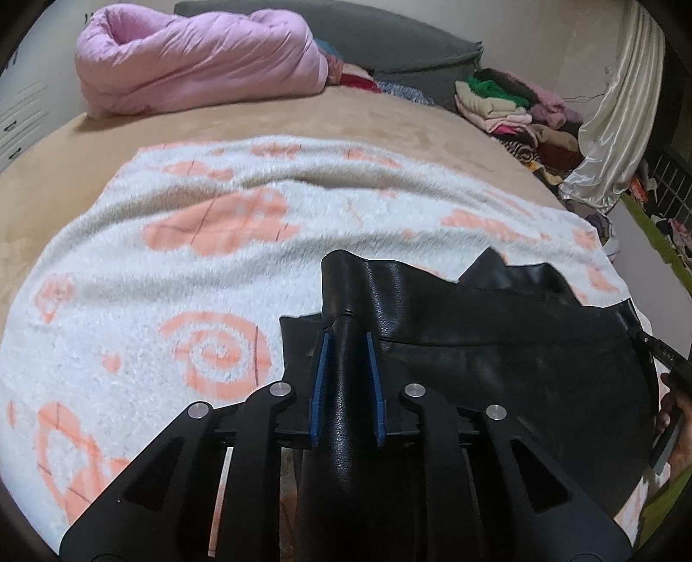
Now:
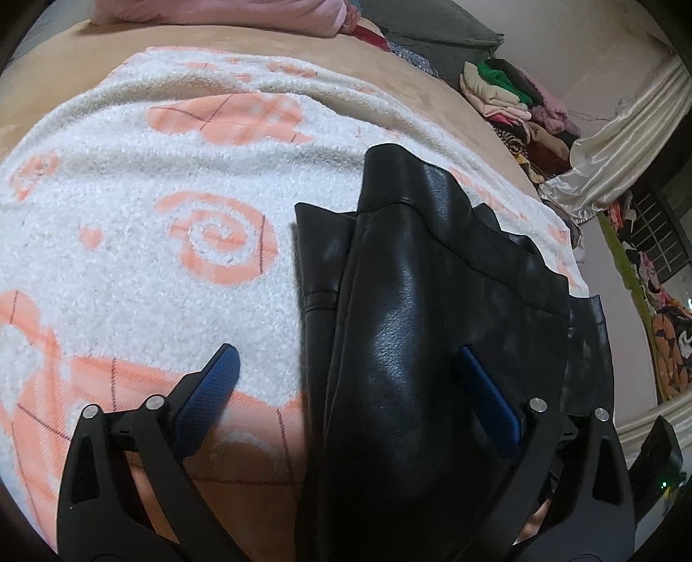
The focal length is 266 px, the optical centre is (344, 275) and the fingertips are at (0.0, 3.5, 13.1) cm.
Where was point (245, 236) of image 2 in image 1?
[240, 352]
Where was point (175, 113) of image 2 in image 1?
[166, 230]
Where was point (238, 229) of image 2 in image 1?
[233, 346]
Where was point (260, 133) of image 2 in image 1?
[246, 237]
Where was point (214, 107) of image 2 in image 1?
[200, 217]
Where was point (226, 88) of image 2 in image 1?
[209, 194]
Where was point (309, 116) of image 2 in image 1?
[294, 204]
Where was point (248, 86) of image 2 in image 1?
[229, 185]
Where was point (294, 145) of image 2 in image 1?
[279, 244]
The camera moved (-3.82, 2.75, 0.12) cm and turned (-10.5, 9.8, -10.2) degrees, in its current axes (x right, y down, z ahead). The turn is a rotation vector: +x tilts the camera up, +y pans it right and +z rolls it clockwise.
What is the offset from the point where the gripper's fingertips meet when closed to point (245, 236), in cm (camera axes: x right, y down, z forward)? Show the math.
Match in image 1: (240, 352)
Lens distortion: too large to triangulate
Estimated depth ≈ 13.8 cm
Right of the camera ≈ -5.4 cm
Down from the camera ≈ -2.1 cm
From the fingertips = (right, down, depth) - fingertips = (-5.4, -2.1, 13.8) - (0.0, 3.5, 13.1) = (-5.4, -5.6, 0.7) cm
Would closing now pinch that exact spot? no
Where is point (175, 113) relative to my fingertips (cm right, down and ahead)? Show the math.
Match in image 1: (166, 230)
Lens distortion: too large to triangulate
Estimated depth ≈ 15.0 cm
Right of the camera ≈ -13.5 cm
Down from the camera ≈ -13.0 cm
From the fingertips = (right, down, depth) - fingertips = (-13.5, -13.0, 15.0) - (0.0, 3.5, 13.1) = (-13.5, -16.5, 1.9) cm
Would closing now pinch that exact spot? no
